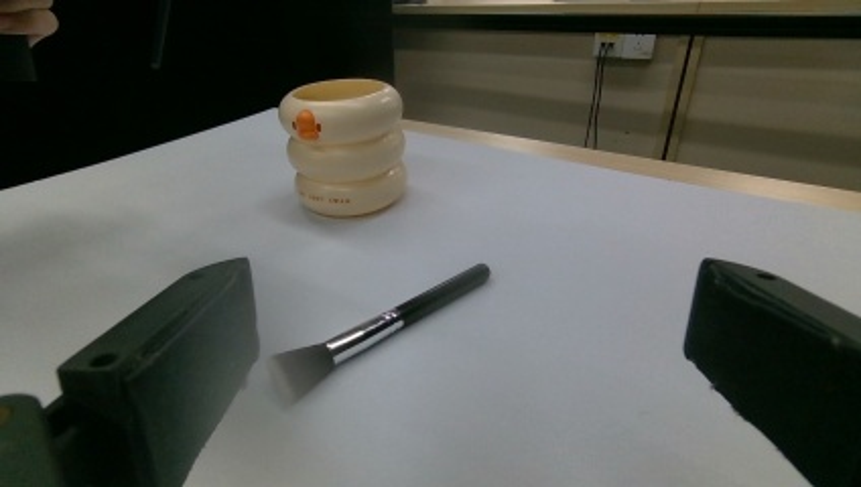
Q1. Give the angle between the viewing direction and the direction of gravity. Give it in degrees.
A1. 58°.

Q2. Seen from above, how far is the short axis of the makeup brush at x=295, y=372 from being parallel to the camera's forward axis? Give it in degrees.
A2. 36°.

